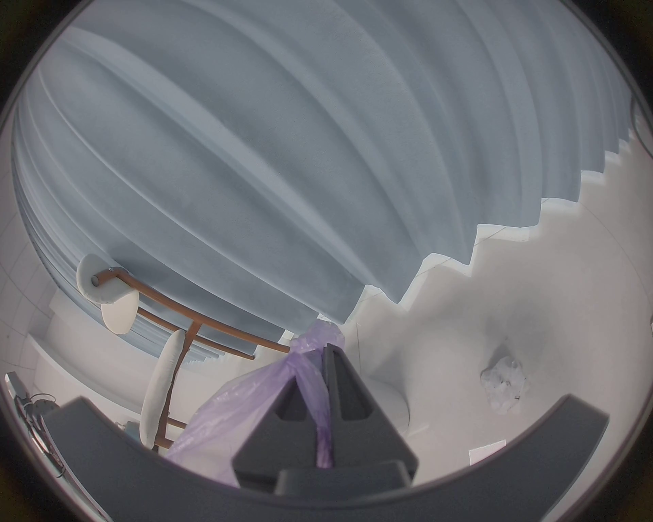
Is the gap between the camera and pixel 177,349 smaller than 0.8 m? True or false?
True.
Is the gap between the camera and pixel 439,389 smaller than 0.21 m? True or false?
False.
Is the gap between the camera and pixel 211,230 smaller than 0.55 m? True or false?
True.
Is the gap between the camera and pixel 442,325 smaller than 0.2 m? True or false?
False.
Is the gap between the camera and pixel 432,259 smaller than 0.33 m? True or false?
False.
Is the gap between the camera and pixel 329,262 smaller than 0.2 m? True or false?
False.
